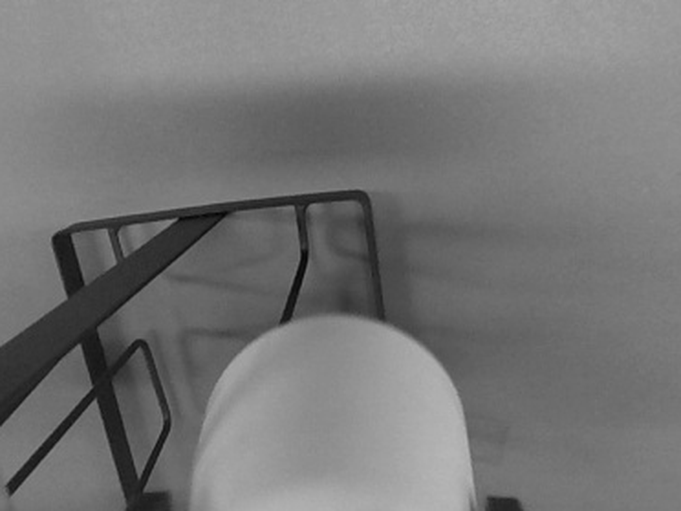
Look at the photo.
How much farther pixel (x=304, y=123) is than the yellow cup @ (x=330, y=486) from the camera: 15.4 cm.
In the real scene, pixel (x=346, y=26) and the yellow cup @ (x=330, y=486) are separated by 19.0 cm, point to point.
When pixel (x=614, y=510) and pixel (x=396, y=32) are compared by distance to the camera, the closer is pixel (x=396, y=32).
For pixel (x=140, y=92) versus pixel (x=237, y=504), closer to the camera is pixel (x=237, y=504).
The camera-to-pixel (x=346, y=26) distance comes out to 26.7 cm.
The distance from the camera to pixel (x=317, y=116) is 27.8 cm.
